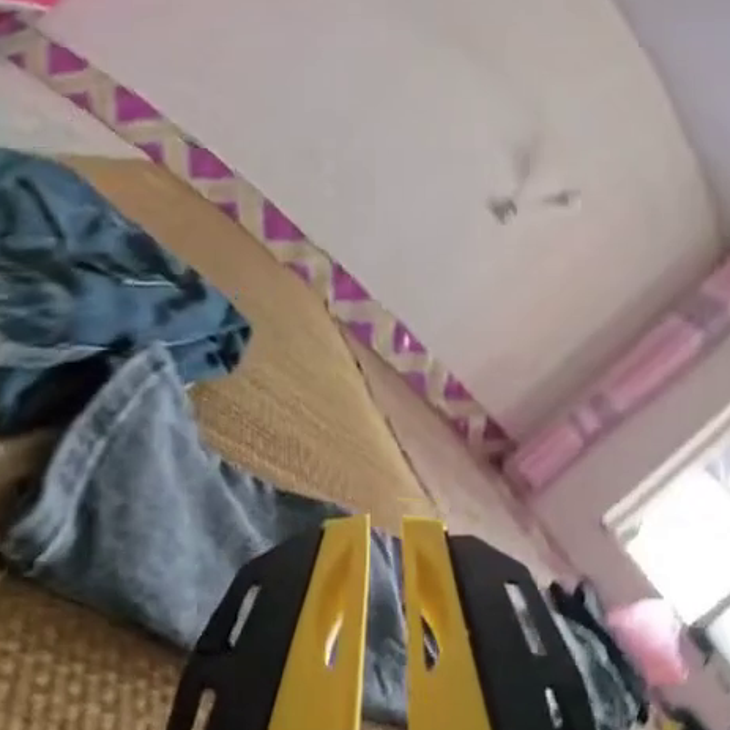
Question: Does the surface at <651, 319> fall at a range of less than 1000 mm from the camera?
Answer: No

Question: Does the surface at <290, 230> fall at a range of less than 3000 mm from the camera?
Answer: Yes

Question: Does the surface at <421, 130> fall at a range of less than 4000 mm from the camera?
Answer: Yes

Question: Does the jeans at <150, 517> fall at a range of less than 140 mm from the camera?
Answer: No

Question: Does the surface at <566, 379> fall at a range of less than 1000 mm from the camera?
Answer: No

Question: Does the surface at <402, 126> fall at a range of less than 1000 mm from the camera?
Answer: No

